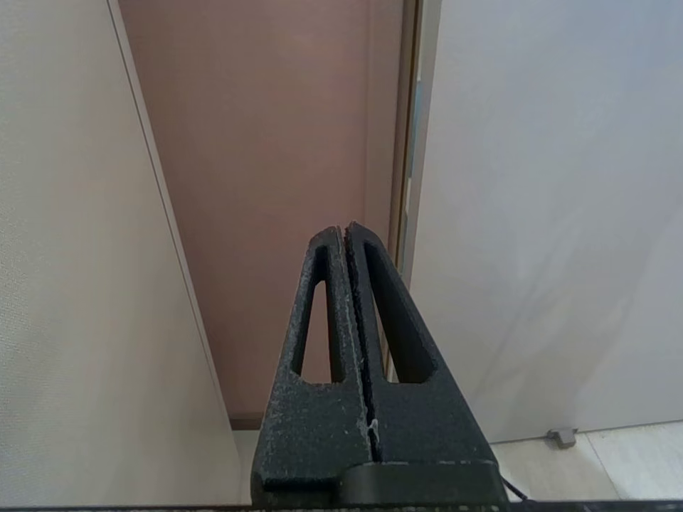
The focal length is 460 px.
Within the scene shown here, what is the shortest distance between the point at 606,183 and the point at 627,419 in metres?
0.573

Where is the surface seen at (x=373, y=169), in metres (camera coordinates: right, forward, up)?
(0.046, 0.700, 0.130)

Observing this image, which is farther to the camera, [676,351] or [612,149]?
[676,351]

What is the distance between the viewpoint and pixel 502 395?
0.913 m

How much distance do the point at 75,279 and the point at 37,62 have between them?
166 millimetres

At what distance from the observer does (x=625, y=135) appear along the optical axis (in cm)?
65.2

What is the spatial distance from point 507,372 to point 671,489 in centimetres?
38.1

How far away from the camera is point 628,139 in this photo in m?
0.655

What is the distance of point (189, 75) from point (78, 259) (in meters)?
0.344

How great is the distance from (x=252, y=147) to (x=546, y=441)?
2.713 feet

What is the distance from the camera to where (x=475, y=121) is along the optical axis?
0.619 metres

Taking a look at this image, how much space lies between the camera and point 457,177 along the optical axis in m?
0.659

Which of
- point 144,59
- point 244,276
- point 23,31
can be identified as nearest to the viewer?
point 23,31

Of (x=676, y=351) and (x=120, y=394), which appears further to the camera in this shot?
(x=676, y=351)

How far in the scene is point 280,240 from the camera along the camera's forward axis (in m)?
0.753

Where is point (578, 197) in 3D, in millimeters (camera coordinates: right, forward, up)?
(338, 695, 85)

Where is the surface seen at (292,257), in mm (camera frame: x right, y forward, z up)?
(-85, 770, -1)

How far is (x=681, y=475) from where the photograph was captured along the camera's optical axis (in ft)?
3.021

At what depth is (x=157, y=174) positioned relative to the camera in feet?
1.931

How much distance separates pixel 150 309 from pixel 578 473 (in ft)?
2.858

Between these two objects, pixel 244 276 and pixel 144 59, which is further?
pixel 244 276

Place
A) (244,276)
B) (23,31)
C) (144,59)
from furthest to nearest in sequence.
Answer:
(244,276) → (144,59) → (23,31)

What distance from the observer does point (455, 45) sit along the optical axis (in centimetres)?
56.7
